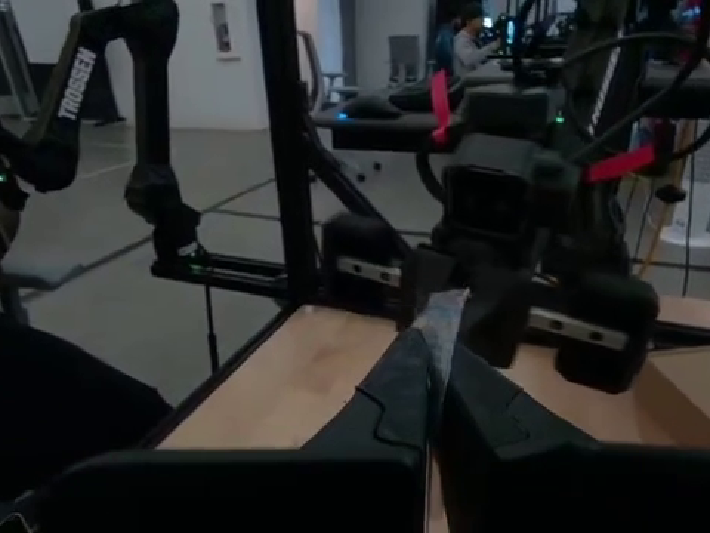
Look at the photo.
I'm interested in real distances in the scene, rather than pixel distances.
Q: Distance of pixel (675,311) relative to pixel (312,418)?
A: 19in
Q: How far back from the lens is pixel (312,418)?
A: 19in
Q: Distance from camera to pixel (246,156): does it exceed 300in?
A: no
Q: Is pixel (527,171) further away from the camera than pixel (228,136)?
A: no
Q: Let me know the depth of pixel (31,262).
A: 36in
